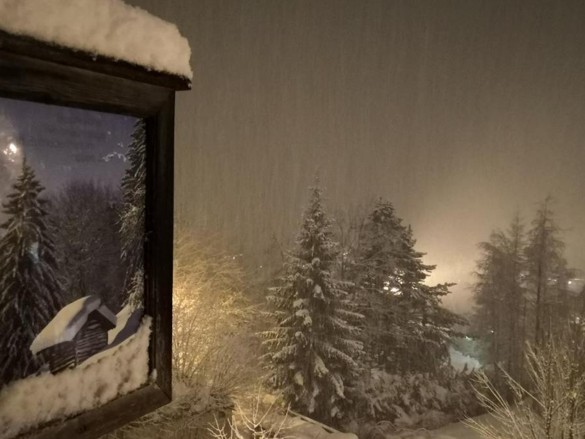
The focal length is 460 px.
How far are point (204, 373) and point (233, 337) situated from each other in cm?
224

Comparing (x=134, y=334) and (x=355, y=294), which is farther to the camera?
(x=355, y=294)

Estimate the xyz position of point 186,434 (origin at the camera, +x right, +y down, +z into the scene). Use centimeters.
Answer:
(-320, 651, 1396)

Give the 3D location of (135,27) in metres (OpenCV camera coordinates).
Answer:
(-0.50, -0.62, 1.51)

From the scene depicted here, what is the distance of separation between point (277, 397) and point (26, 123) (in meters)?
19.7

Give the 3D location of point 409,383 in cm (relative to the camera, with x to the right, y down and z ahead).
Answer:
(578, 811, 2260)

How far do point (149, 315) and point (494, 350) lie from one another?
29519mm

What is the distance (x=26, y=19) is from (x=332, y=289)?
19.6m

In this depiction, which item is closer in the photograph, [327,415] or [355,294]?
[327,415]

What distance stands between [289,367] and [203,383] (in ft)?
18.4

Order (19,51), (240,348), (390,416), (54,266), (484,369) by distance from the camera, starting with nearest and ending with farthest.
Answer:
(19,51)
(54,266)
(240,348)
(390,416)
(484,369)

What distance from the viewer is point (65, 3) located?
1.31 meters

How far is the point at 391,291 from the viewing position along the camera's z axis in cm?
2431

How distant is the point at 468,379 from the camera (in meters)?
23.9

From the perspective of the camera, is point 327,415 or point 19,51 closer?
point 19,51

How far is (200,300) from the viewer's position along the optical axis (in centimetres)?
1886

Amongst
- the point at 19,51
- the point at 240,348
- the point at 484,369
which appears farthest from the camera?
the point at 484,369

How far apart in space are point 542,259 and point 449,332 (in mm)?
7145

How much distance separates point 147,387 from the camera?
5.61ft

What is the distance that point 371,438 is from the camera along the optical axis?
19.9 meters

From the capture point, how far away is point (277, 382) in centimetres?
2008

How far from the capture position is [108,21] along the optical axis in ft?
4.73

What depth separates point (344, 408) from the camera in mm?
20397
